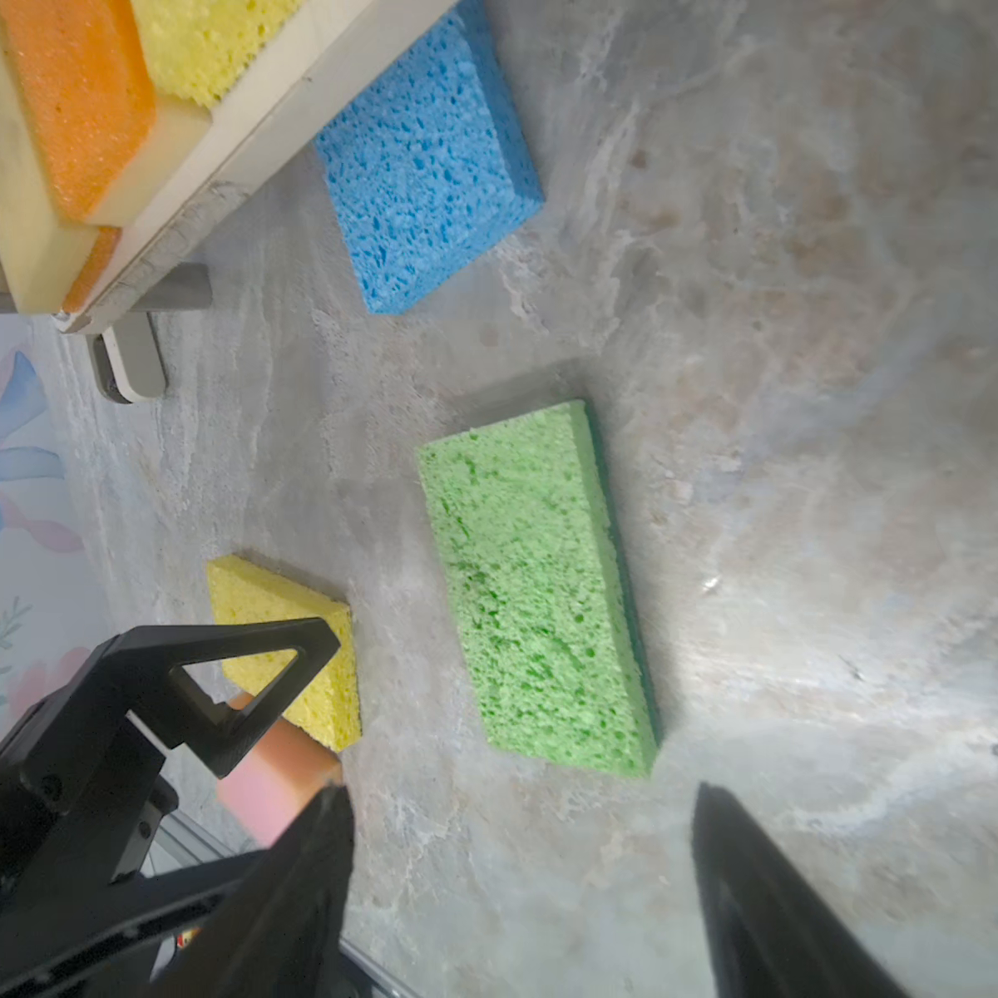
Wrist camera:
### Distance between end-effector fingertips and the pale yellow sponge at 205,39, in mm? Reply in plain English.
The fingertips are 176 millimetres from the pale yellow sponge at 205,39.

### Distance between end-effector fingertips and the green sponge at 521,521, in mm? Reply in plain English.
The fingertips are 103 millimetres from the green sponge at 521,521.

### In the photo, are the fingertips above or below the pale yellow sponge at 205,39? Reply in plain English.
The fingertips appear below the pale yellow sponge at 205,39 in the photo.

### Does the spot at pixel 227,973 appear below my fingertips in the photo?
Yes.

